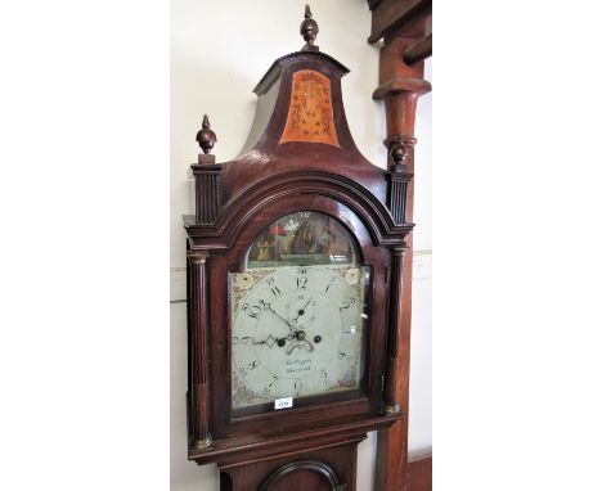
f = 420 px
Any idea how wide the painted clock dial is?
A: 32 cm B: 21 cm
A
Quick question, how long is the carved wooden column near column 201, row 348?
A: 67 cm B: 41 cm
B
